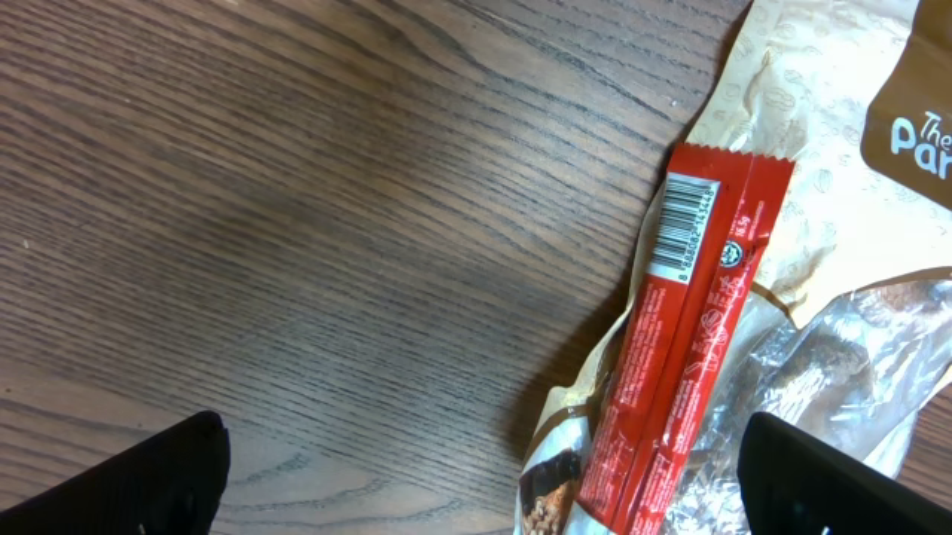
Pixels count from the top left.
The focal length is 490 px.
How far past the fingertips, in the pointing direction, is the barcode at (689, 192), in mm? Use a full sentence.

Along the gripper's pointing direction, the barcode at (689, 192) lies ahead of the fingertips by 73 millimeters.

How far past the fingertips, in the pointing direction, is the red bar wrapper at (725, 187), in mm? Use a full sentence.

Along the gripper's pointing direction, the red bar wrapper at (725, 187) lies ahead of the fingertips by 69 millimeters.

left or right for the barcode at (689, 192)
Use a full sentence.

Horizontally, the barcode at (689, 192) is offset from the gripper to the right.

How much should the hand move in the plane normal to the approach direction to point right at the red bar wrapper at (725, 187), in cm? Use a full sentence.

Aligning the claw with the red bar wrapper at (725, 187) in the gripper frame takes 7.5 centimeters right and 3.1 centimeters up.

